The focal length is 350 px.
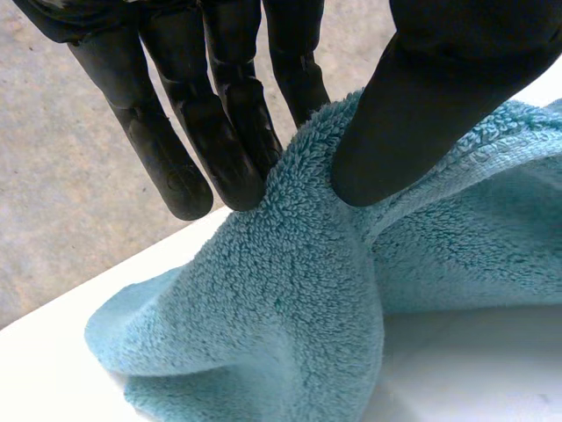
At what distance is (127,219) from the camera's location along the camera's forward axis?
0.639 metres

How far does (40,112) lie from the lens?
0.559 meters

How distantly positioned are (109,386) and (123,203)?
15.39 inches

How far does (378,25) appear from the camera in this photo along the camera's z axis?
749 millimetres

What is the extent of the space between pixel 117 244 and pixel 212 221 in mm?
186

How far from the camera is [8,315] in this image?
595 millimetres

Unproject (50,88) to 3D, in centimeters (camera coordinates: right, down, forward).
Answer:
(-37.8, -20.5, 55.8)

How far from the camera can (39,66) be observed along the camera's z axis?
54.7 cm

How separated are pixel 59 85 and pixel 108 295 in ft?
1.158

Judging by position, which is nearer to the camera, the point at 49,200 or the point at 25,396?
the point at 25,396

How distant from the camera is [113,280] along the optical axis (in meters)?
0.570

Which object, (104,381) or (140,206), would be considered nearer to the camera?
(104,381)

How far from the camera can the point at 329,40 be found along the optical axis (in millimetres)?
716

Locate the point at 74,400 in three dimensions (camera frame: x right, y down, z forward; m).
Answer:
(-0.190, 0.171, 0.312)

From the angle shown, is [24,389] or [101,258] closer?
[24,389]

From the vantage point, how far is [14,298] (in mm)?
595

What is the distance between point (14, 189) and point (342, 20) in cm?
69.4
